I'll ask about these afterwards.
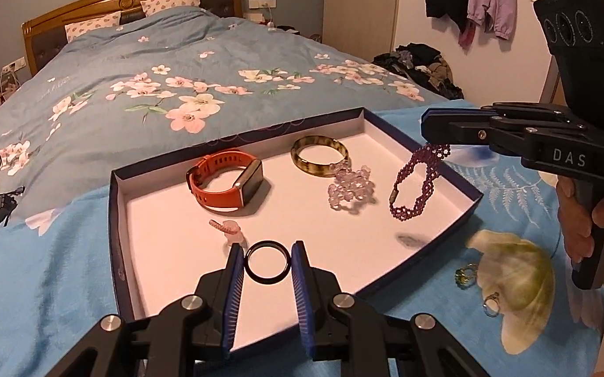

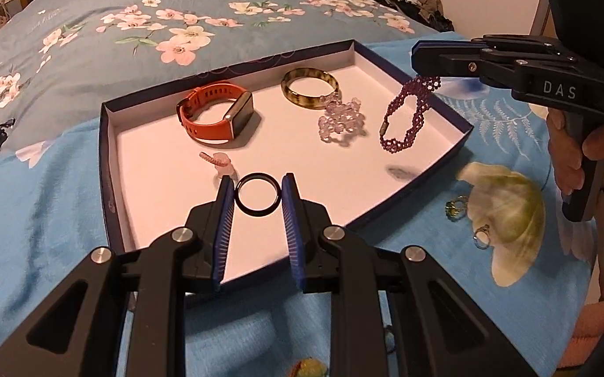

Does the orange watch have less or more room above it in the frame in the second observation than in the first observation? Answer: less
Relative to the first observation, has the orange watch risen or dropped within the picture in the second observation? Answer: risen
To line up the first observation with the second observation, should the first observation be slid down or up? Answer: up
